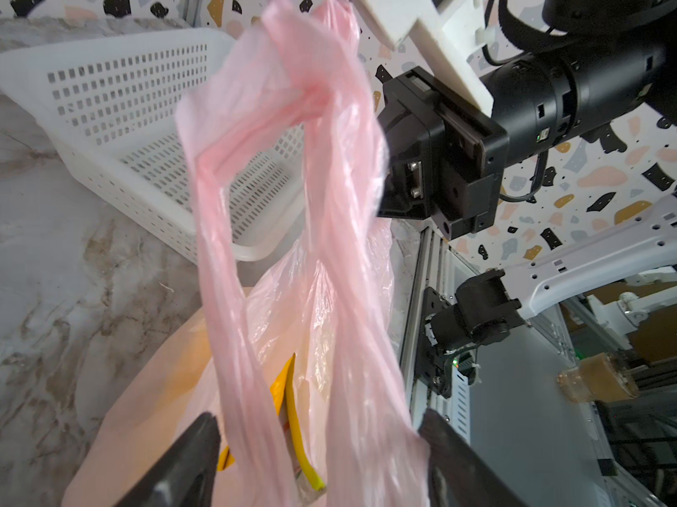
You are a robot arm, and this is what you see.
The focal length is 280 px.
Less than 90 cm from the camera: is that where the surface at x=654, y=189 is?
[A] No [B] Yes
B

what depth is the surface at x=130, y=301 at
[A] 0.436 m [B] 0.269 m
B

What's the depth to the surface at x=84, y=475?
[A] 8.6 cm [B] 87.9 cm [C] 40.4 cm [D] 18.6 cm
D

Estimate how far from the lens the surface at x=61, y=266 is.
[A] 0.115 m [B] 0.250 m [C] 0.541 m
B

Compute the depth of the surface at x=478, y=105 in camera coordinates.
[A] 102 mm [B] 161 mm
B

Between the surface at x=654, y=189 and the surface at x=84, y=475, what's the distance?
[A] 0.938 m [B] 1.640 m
A

